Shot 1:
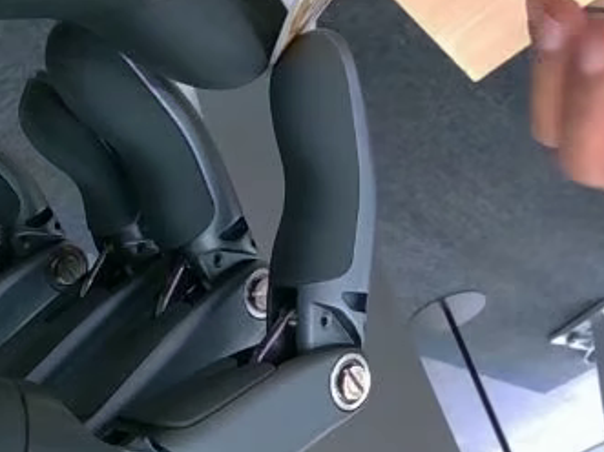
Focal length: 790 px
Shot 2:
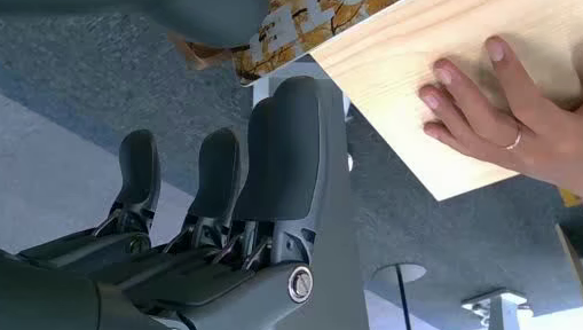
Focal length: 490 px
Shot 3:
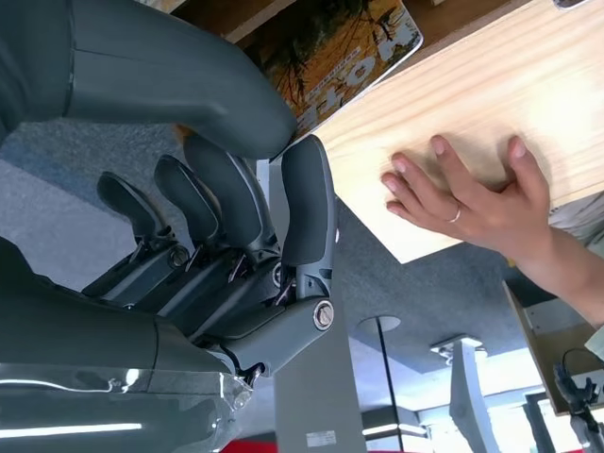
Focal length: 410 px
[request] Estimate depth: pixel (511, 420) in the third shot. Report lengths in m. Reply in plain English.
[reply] The distance from the camera to pixel (511, 420) in the third shot is 5.20 m.
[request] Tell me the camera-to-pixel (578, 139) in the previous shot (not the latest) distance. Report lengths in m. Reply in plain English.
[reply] Relative to the camera, pixel (578, 139) in the previous shot (not the latest) sits at a depth of 0.35 m.
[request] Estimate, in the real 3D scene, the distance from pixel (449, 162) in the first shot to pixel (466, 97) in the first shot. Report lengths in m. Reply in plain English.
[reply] The 3D distance between pixel (449, 162) in the first shot and pixel (466, 97) in the first shot comes to 0.25 m.
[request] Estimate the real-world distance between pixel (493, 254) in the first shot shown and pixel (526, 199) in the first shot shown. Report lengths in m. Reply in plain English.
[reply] A straight line from pixel (493, 254) in the first shot shown to pixel (526, 199) in the first shot shown would be 0.30 m long.
